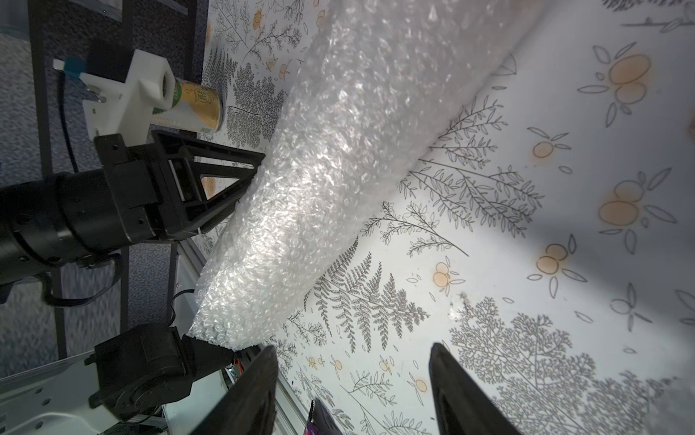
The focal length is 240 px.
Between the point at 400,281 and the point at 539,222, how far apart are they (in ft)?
0.322

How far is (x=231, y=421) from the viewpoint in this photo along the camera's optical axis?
62mm

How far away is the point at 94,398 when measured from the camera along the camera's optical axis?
24.0cm

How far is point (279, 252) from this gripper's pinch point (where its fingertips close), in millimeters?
89

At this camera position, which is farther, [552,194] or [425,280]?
[425,280]

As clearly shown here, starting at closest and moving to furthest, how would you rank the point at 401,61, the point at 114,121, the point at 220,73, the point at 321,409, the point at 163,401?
the point at 401,61
the point at 114,121
the point at 321,409
the point at 163,401
the point at 220,73

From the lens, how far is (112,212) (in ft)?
0.534

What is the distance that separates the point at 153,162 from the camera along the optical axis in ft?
0.528

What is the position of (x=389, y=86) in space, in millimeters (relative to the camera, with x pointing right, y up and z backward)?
(19, 60, -117)

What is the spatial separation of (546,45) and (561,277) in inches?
4.59

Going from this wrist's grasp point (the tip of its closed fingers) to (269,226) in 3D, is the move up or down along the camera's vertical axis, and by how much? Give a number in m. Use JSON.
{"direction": "up", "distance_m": 0.046}

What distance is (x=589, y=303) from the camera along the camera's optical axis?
12.4 centimetres

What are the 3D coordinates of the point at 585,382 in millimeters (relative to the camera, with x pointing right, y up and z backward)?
(122, -79, -126)

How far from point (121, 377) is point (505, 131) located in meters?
0.408

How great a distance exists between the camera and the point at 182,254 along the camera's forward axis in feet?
1.923

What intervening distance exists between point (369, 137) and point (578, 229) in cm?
11.6

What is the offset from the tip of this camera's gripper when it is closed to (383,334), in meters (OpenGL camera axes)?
(0.027, -0.040, -0.111)

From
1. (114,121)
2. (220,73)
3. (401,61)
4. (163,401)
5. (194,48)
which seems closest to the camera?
(401,61)

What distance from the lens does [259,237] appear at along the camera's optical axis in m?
0.160

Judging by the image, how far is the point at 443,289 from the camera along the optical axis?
172mm

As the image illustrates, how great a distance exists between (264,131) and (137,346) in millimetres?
280

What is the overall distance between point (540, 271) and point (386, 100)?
12.2 centimetres

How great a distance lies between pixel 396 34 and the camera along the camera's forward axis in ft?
0.352

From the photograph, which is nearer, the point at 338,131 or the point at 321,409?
the point at 338,131

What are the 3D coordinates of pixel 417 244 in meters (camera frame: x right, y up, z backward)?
(0.050, -0.017, -0.183)

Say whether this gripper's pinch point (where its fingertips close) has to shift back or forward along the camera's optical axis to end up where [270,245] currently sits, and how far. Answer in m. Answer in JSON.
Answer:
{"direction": "forward", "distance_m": 0.065}

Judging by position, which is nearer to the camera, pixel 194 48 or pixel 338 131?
pixel 338 131
